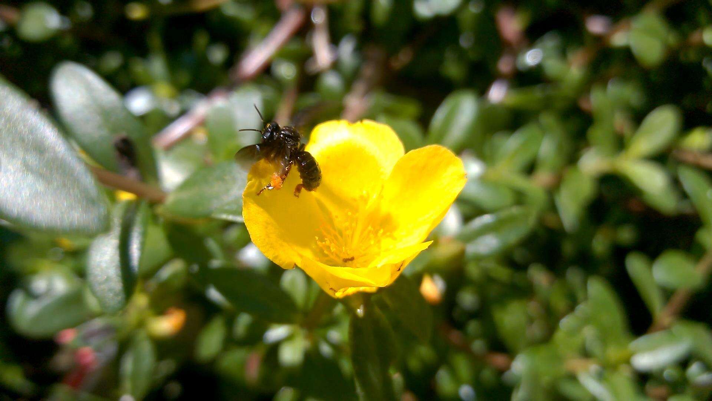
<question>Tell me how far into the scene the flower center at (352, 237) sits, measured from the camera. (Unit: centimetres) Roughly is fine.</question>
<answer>Depth: 7 centimetres.</answer>
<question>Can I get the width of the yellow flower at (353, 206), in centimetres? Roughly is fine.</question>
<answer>That'd be about 2 centimetres.</answer>
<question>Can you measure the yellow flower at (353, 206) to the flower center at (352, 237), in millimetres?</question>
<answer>~3 millimetres</answer>
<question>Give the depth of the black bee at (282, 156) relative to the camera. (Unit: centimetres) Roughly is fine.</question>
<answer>It's roughly 6 centimetres from the lens.</answer>
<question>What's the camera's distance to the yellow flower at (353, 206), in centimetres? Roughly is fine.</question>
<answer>It's about 7 centimetres away.</answer>
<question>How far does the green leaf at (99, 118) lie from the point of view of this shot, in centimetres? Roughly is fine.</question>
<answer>The depth is 7 centimetres.</answer>
